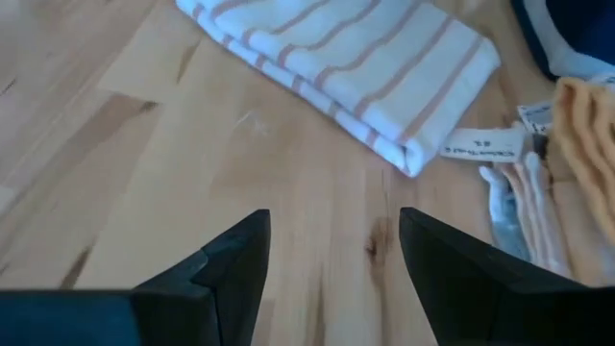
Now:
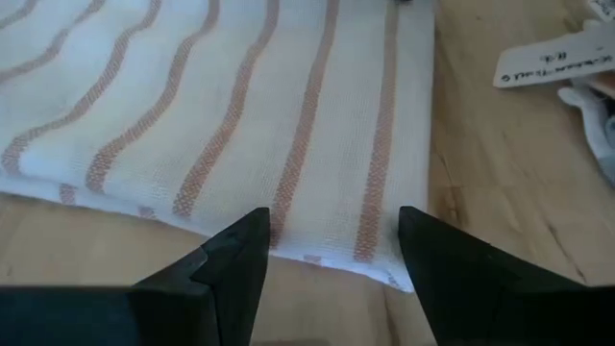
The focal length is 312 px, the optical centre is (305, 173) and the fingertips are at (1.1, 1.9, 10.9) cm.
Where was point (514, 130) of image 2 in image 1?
[442, 187]
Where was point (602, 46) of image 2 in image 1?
[511, 144]
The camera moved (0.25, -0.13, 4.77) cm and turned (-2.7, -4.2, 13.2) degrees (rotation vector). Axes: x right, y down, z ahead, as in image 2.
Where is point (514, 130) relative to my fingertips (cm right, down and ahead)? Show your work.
Same point in image 1: (442, 187)
Lens distortion: small
With the camera's turn undone = (442, 187) rotated by (2.7, 4.2, -13.2) degrees = (468, 137)
Disparity in x = 468 - 514 = -46 px
Pixels from centre = 468 - 305 = 163 px
Depth = (focal length · move right - pixels from centre · move ahead) / disparity = (312 · 0.25 - 163 · 4.77) / (-46) = (78 - 777.51) / (-46) = -699.51 / (-46) = 15.2 cm
Right of the camera ≈ 10.3 cm
Down from the camera ≈ -2.2 cm
From the fingertips = (right, down, depth) - fingertips = (10.3, -2.2, 15.2) - (1.1, 1.9, 10.9) = (9.2, -4.1, 4.3) cm
Is that point where the fingertips would close? no
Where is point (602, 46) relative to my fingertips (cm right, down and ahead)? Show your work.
Same point in image 1: (511, 144)
Lens distortion: small
With the camera's turn undone = (511, 144) rotated by (2.7, 4.2, -13.2) degrees = (533, 75)
Disparity in x = 533 - 602 = -69 px
Pixels from centre = 533 - 305 = 228 px
Depth = (focal length · move right - pixels from centre · move ahead) / disparity = (312 · 0.25 - 228 · 4.77) / (-69) = (78 - 1087.56) / (-69) = -1009.56 / (-69) = 14.6 cm
Right of the camera = (x - centre x) · depth / focal length = (602 - 305) · 14.6 / 312 = 13.9 cm
Down from the camera = (y - centre y) · depth / focal length = (46 - 173) · 14.6 / 312 = -5.9 cm
From the fingertips = (right, down, depth) - fingertips = (13.9, -5.9, 14.6) - (1.1, 1.9, 10.9) = (12.8, -7.8, 3.7) cm
Is that point where the fingertips would close? no
